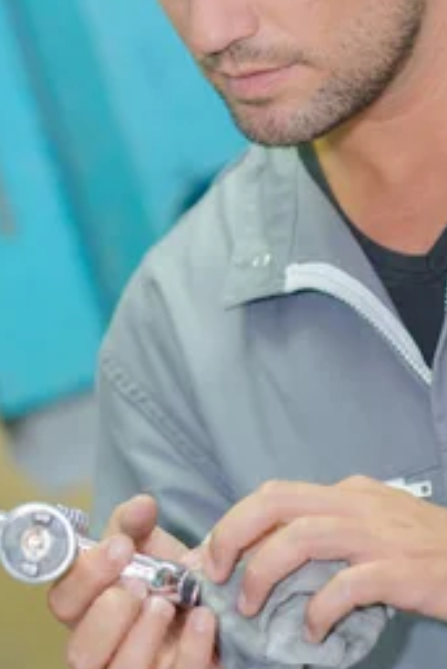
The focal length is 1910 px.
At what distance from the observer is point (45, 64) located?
9.50ft

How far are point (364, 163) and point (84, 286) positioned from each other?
165 cm

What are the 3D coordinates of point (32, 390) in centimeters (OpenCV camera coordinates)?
(-29, 9, 295)

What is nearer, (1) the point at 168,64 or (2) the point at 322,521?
(2) the point at 322,521

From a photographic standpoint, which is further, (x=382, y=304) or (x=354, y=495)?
(x=382, y=304)

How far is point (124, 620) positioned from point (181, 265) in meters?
0.39

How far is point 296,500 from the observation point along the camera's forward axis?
1042mm

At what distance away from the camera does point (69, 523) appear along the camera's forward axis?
0.99m

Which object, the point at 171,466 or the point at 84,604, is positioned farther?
the point at 171,466

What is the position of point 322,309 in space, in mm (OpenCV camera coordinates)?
(67, -17, 1298)

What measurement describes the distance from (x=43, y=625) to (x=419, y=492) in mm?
1537

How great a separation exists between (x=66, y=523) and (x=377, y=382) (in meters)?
0.34

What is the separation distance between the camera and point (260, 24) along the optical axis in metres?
1.20

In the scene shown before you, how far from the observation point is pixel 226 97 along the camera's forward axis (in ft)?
4.07

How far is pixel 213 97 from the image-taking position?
2.77m

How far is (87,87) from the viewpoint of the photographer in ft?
9.14

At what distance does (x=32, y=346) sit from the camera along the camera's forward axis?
9.70 ft

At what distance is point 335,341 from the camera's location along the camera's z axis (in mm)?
1284

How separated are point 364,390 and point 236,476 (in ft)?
0.36

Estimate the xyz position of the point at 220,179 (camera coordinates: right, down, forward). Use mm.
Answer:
(-2, -118, 1455)

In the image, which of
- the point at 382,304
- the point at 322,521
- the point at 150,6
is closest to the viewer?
the point at 322,521

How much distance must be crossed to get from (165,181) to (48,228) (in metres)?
0.26

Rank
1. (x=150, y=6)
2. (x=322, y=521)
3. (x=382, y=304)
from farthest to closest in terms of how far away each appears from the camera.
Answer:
1. (x=150, y=6)
2. (x=382, y=304)
3. (x=322, y=521)
